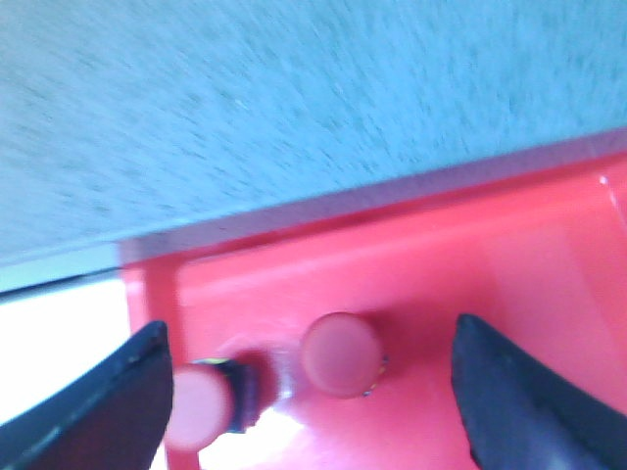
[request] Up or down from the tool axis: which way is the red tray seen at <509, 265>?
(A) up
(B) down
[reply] B
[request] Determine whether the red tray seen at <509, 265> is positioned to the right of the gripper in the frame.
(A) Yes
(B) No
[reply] A
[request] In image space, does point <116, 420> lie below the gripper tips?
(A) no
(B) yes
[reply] B
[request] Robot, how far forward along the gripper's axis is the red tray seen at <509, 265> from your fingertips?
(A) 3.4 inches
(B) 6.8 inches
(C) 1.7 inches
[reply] B
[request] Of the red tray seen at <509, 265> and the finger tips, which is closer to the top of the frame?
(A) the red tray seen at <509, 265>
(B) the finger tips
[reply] A
